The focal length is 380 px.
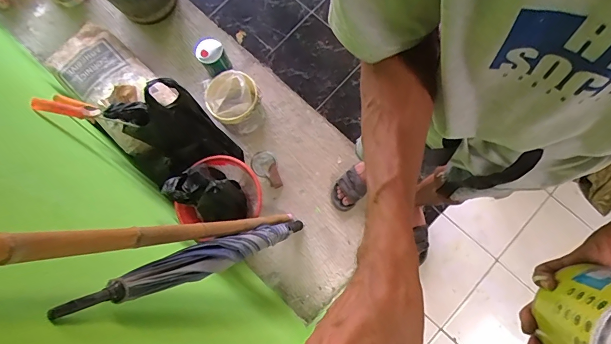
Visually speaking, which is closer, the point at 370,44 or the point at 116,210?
the point at 370,44

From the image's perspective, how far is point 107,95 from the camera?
138.4cm

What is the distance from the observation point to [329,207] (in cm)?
140.6

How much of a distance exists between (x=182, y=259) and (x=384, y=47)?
0.467 meters

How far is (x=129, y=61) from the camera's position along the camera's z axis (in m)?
1.482

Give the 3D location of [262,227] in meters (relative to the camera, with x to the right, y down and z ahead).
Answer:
(-0.116, 0.152, 1.037)

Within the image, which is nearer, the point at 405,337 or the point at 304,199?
the point at 405,337

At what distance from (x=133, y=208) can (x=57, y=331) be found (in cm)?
78.0

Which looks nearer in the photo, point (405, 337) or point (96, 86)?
point (405, 337)

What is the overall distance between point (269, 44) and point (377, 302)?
1433 millimetres

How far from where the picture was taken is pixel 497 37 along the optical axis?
24.8 cm

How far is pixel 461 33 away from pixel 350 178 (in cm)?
108.7

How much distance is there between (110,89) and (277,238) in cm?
85.1

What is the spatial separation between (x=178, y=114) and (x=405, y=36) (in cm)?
104.7

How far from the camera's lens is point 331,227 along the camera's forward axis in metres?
1.383

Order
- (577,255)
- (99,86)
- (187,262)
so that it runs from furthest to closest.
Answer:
(99,86), (187,262), (577,255)

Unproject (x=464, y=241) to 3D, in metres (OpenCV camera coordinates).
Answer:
(0.566, 0.247, 1.336)

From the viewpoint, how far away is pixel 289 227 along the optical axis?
1.211 meters

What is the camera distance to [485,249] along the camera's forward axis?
1.328 meters

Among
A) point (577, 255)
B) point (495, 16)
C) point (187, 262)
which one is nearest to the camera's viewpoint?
point (495, 16)

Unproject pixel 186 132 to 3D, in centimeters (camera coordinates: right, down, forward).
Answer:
(-40.0, -13.1, 129.5)

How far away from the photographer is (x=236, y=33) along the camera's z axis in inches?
61.19

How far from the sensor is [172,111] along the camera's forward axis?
47.93 inches
